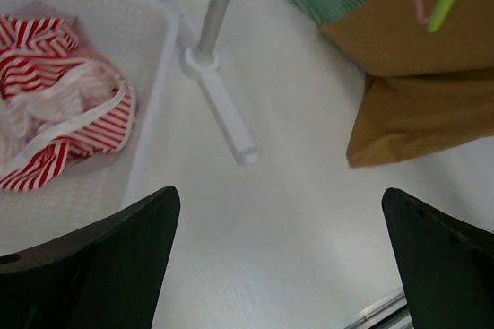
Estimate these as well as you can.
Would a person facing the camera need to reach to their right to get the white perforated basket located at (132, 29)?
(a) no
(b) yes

b

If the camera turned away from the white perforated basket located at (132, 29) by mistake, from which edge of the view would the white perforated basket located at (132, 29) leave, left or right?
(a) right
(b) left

b

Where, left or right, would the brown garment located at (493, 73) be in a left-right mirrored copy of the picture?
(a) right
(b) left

b

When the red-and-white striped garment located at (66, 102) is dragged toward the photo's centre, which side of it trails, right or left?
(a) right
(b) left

b

